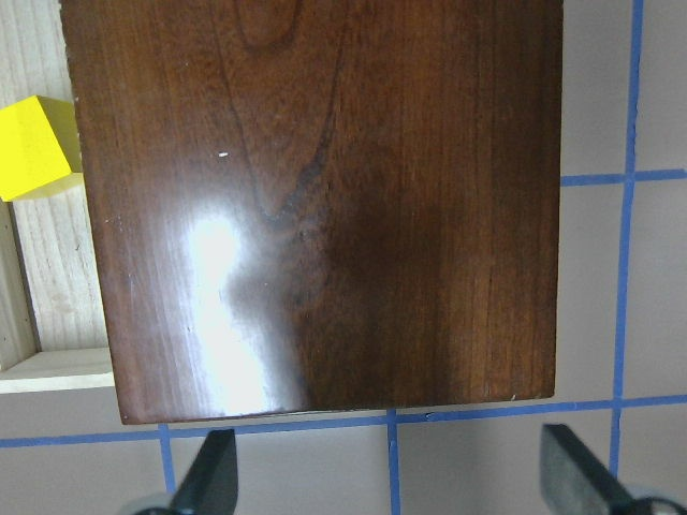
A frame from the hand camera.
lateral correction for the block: Left.
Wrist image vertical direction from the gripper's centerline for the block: Up.
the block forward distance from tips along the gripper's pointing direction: 152 millimetres.
